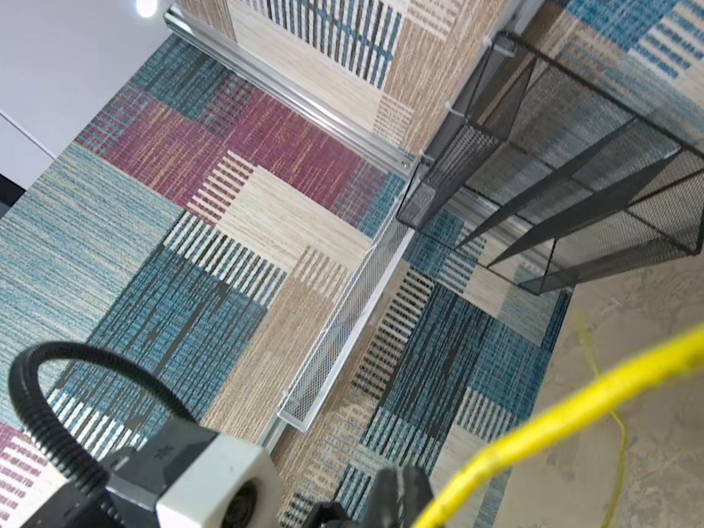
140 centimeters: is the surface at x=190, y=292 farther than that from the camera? no
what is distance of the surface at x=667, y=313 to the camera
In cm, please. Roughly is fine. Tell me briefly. Estimated at 50 centimeters.
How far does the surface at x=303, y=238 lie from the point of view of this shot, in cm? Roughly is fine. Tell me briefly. About 80 centimeters.
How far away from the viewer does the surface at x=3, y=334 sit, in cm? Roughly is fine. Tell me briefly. 70 centimeters from the camera.
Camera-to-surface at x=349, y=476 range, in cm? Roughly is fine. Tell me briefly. The camera is 72 centimeters from the surface at x=349, y=476.
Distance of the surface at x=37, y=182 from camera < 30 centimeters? no
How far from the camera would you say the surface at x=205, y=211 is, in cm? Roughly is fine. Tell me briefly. The surface at x=205, y=211 sits about 78 centimeters away.
